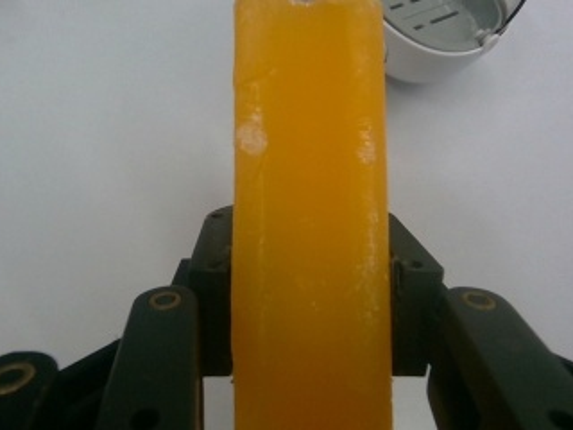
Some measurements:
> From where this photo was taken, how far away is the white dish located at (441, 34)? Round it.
About 20 centimetres
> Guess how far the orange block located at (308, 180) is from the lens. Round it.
About 8 centimetres
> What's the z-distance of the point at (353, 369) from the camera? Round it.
About 7 centimetres
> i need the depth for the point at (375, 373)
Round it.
About 7 centimetres
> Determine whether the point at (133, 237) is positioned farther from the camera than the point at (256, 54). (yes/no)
Yes
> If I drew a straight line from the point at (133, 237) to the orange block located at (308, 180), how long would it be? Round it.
About 16 centimetres
